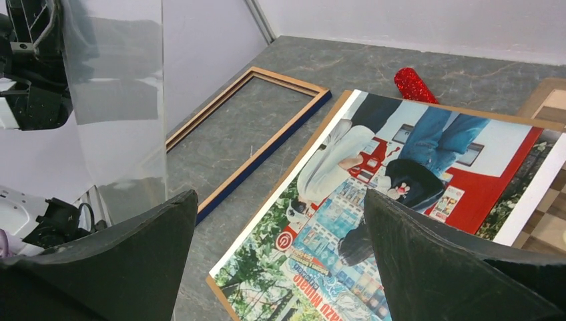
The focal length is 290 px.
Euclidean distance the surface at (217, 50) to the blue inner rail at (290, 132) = 502 mm
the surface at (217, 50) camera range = 929 mm
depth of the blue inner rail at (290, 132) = 592 mm
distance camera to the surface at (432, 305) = 82 mm
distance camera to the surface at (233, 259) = 450 mm
